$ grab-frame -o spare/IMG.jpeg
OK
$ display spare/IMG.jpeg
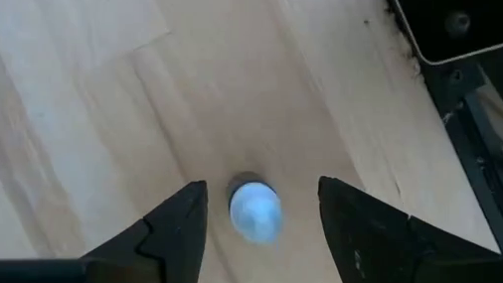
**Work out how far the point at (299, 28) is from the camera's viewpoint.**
139 mm

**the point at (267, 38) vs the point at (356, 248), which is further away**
The point at (267, 38)

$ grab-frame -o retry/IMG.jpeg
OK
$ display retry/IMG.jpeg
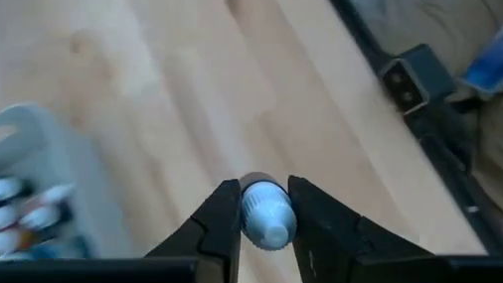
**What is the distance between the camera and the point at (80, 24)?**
336 mm

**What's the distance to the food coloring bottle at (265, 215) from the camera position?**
88 mm

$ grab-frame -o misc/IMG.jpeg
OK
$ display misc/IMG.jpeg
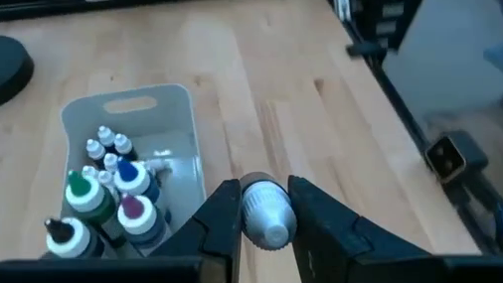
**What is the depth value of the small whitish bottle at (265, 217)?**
87 mm

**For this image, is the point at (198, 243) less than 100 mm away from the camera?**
Yes

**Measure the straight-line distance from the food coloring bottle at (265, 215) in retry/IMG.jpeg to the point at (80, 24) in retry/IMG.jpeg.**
348 mm

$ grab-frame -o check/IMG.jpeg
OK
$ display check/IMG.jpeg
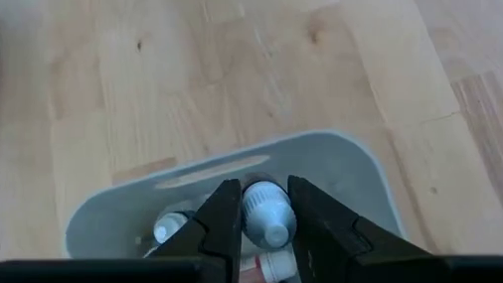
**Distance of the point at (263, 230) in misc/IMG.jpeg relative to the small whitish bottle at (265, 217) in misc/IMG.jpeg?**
3 mm

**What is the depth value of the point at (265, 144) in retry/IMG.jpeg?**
305 mm

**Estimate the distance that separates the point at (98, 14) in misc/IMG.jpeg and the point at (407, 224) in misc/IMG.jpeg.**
590 mm

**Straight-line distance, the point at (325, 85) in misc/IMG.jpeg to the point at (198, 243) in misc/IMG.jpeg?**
439 mm

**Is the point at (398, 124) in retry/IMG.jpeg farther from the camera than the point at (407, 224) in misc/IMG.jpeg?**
No

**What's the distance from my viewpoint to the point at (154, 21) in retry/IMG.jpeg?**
333 mm

